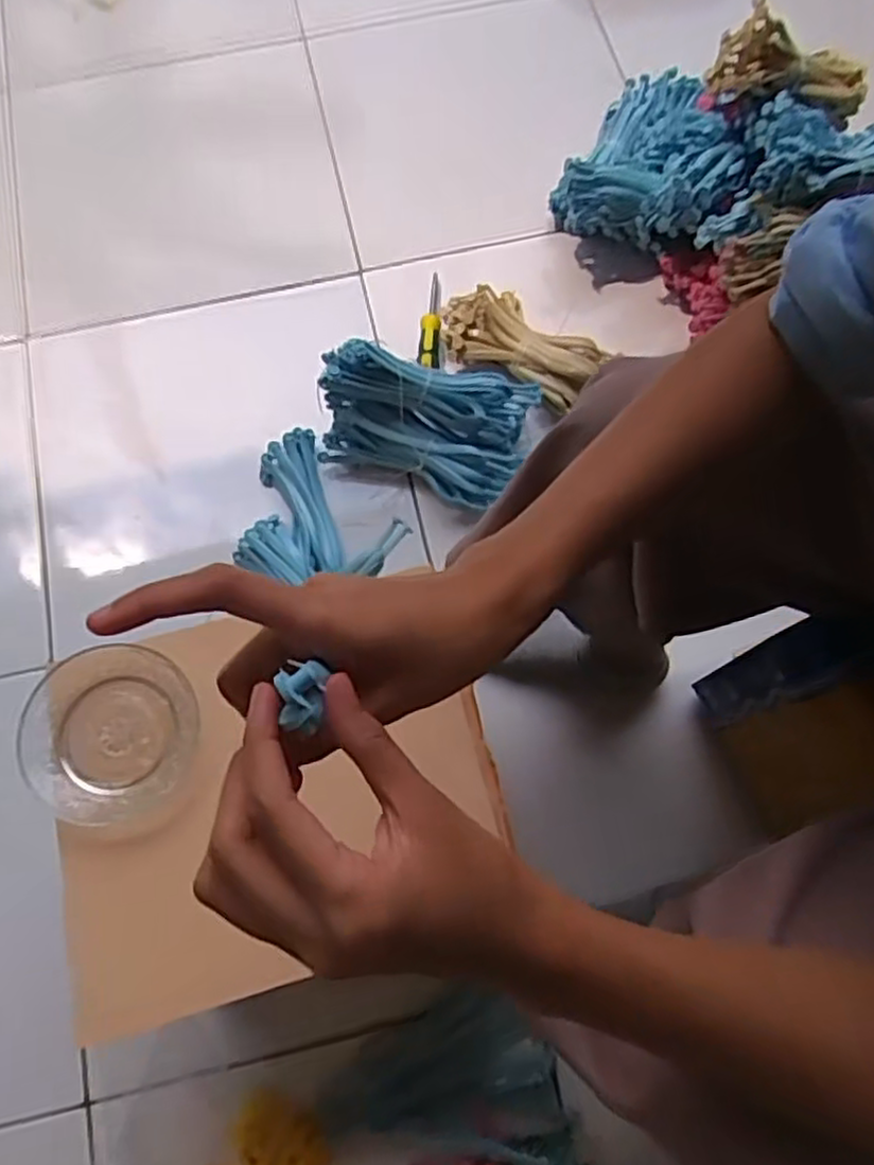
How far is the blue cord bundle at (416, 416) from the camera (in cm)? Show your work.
Opposite edges: (318, 388), (524, 452)
Physical span ≈ 22.3 cm
Span in the image = sqrt((524 - 318)^2 + (452 - 388)^2) = 216 px
Focal length ≈ 770 px
Distance from the camera = focal length * physical span / span in the image = 770 * 22.3 / 216 = 79.5 cm
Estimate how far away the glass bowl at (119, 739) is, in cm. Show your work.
Opposite edges: (115, 643), (115, 835)
Physical span ≈ 12.7 cm
Span in the image = 835 - 643 = 192 px
Distance from the camera = focal length * physical span / span in the image = 770 * 12.7 / 192 = 50.9 cm
